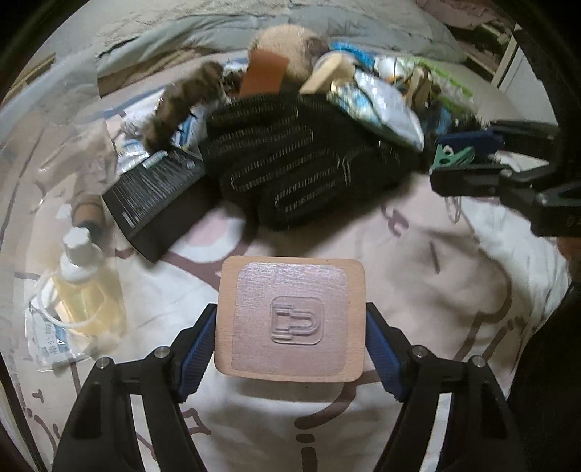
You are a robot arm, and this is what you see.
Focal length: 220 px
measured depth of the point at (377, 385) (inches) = 5.7
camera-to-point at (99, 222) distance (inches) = 6.9
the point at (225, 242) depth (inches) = 7.8
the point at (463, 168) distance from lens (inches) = 3.5
